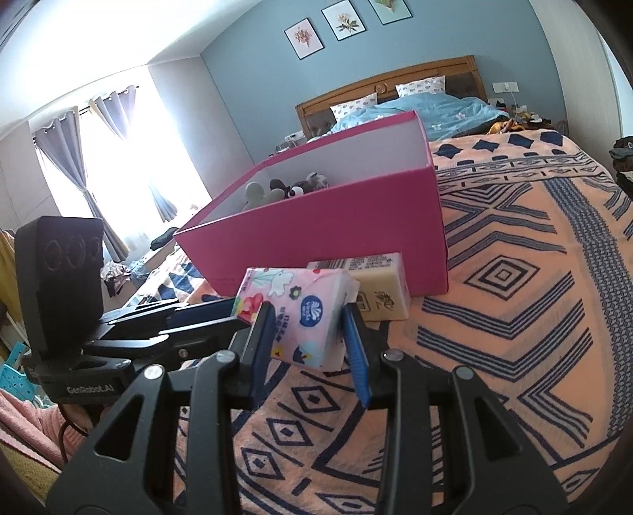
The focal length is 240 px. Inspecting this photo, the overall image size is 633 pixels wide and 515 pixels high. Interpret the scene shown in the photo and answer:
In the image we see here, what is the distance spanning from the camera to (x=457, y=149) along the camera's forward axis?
369mm

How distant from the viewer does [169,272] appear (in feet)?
1.58

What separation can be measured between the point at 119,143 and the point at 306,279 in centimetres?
284.8

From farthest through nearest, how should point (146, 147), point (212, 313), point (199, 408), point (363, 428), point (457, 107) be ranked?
point (146, 147), point (457, 107), point (212, 313), point (363, 428), point (199, 408)

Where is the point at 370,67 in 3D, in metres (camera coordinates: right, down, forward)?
(0.556, -1.585, 1.640)

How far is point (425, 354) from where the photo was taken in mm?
141

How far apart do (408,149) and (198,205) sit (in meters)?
2.67

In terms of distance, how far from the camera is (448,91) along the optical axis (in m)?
1.36

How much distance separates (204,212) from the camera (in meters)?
0.32

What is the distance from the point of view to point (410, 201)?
13.6cm

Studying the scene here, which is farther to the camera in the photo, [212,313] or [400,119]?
[400,119]

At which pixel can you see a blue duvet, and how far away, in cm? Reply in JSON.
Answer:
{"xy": [416, 106], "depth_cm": 133.3}

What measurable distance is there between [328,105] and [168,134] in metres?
1.75

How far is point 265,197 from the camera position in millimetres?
331

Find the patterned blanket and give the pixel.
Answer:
(514, 317)

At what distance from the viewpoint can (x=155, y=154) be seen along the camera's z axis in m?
2.13

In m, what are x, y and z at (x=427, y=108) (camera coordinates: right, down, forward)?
(0.806, -0.934, 1.279)

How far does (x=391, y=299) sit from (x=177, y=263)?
520 mm

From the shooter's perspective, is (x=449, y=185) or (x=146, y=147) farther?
(x=146, y=147)

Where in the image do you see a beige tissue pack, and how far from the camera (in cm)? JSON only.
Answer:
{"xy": [382, 293], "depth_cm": 16.0}
